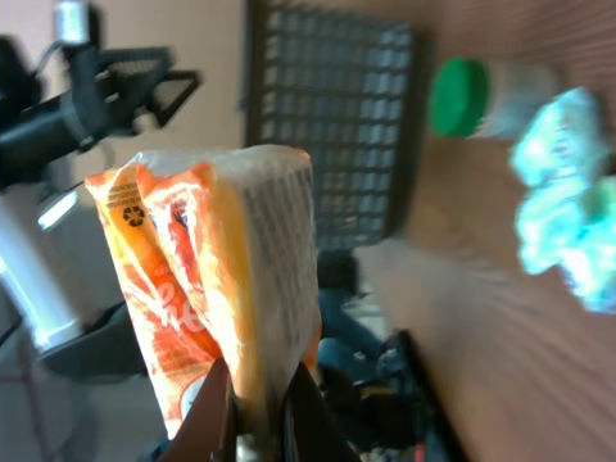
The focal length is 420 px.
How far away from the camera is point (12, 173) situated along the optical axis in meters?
0.41

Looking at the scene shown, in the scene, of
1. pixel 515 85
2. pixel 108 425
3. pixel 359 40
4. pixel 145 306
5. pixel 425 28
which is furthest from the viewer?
pixel 108 425

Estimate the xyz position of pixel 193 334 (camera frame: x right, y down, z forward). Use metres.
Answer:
(-0.027, 0.024, 0.095)

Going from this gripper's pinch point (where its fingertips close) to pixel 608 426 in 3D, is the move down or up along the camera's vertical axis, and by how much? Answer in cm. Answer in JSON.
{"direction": "down", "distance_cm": 9.7}

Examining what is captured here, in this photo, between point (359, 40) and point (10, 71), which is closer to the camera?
point (10, 71)

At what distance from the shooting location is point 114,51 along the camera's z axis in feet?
1.21

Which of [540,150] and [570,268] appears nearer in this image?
[570,268]

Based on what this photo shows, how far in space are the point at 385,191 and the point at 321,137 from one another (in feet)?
0.46

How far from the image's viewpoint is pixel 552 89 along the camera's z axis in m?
0.35

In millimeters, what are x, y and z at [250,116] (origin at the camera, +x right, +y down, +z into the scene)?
(-82, -162, 584)

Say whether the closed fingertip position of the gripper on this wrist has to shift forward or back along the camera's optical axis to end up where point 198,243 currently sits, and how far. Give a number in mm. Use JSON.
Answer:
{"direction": "back", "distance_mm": 23}

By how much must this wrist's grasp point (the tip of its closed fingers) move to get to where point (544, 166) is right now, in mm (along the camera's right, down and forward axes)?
(184, -83, 230)

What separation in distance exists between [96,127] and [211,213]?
386 millimetres

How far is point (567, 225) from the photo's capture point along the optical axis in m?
0.29

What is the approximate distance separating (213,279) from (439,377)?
0.53 m

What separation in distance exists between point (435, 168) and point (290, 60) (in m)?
0.25

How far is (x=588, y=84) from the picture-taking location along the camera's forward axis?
33.2 centimetres

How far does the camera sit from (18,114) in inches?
15.80

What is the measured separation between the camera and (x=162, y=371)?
0.328 ft

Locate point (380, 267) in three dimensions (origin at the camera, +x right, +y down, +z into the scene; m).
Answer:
(0.137, 0.070, 0.815)

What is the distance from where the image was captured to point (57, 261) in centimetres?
45.2

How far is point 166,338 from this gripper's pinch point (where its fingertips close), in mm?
27

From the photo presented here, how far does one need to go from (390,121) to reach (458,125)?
28.0 cm

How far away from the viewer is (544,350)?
360 millimetres

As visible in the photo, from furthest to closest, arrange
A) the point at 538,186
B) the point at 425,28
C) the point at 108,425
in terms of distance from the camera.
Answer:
1. the point at 108,425
2. the point at 425,28
3. the point at 538,186

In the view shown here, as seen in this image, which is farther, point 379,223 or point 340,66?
point 379,223

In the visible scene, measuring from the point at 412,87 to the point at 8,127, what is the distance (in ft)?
1.70
